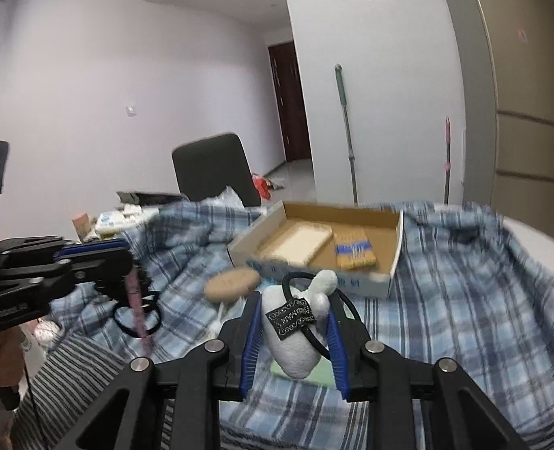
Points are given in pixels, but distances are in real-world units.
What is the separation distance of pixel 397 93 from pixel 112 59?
1976 millimetres

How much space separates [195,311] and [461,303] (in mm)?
351

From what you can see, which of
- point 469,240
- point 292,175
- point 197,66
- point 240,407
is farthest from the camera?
point 292,175

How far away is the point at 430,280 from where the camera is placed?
281 millimetres

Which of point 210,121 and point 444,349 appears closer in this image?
point 444,349

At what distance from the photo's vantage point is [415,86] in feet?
3.426

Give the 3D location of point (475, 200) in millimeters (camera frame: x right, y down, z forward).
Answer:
(1002, -137, 962)

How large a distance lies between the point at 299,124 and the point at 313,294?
4.213 metres

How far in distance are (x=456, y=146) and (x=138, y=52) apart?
2408mm

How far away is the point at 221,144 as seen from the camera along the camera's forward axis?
3.640 feet

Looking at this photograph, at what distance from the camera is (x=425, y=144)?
1165 millimetres

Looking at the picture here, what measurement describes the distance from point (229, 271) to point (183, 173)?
0.913 metres

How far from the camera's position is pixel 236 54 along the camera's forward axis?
8.974 feet

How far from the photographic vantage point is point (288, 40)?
3.303 metres

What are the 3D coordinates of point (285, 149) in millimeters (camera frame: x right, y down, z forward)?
(138, -1334, 4257)

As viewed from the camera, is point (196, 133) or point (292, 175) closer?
point (196, 133)

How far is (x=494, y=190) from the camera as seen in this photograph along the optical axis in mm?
725

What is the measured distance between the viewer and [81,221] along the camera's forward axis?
1.631ft

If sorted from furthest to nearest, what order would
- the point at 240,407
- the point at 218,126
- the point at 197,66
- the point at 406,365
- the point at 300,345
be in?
the point at 218,126 → the point at 197,66 → the point at 240,407 → the point at 300,345 → the point at 406,365

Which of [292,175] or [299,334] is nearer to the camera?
[299,334]

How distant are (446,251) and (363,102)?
115.8cm

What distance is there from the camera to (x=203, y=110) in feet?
7.686

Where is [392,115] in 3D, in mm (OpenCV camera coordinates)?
(628, -611, 1174)
